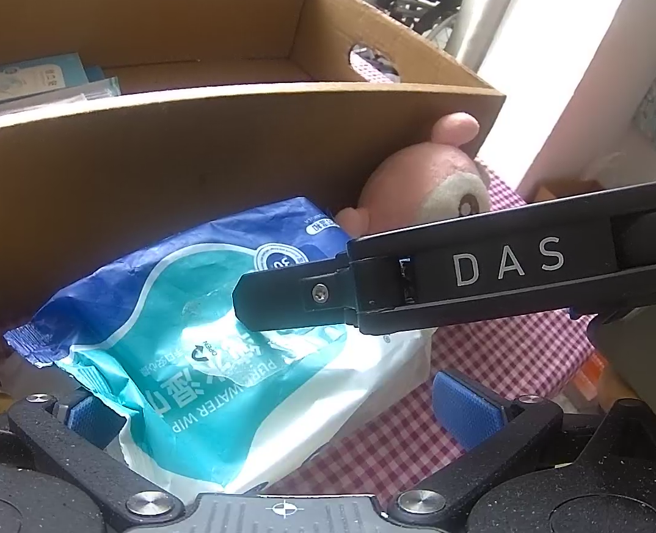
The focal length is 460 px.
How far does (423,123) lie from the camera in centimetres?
27.6

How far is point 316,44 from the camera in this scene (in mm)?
461

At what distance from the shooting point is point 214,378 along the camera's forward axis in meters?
0.127

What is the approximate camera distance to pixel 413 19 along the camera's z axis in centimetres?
120.0

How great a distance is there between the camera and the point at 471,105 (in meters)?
0.294

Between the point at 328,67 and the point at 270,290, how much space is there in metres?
0.400

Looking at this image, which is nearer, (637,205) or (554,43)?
(637,205)

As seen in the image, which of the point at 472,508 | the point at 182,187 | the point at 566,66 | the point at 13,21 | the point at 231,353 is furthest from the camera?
the point at 566,66

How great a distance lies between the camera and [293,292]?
12.2 cm

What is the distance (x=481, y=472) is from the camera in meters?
0.072

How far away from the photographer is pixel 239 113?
0.190 meters

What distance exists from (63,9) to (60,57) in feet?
0.150

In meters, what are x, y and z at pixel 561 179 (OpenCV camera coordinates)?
(0.637, -0.231, 1.112)

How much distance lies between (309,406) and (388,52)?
1.188ft

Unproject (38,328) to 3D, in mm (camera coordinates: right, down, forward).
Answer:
(-87, 19, 117)

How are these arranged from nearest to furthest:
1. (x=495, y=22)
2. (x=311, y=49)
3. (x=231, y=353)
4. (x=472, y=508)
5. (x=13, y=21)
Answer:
1. (x=472, y=508)
2. (x=231, y=353)
3. (x=13, y=21)
4. (x=311, y=49)
5. (x=495, y=22)

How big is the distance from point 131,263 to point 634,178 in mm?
1460

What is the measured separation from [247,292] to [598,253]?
9.4 cm

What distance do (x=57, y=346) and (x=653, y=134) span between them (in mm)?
1541

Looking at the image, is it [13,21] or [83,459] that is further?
[13,21]

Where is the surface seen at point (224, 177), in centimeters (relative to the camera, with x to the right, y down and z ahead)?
(-4.9, -4.3, 21.3)

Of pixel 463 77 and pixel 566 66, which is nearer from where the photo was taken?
pixel 463 77

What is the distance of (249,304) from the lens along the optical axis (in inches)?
5.23
